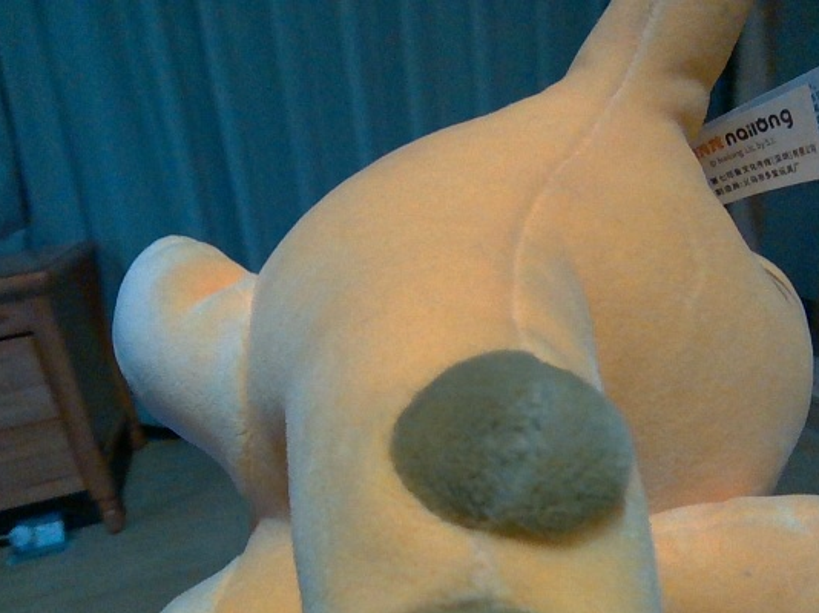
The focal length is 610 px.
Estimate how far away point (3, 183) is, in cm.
120.5
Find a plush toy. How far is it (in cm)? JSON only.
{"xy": [463, 291], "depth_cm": 7.7}
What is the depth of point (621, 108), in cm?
12.4
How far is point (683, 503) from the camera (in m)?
0.111
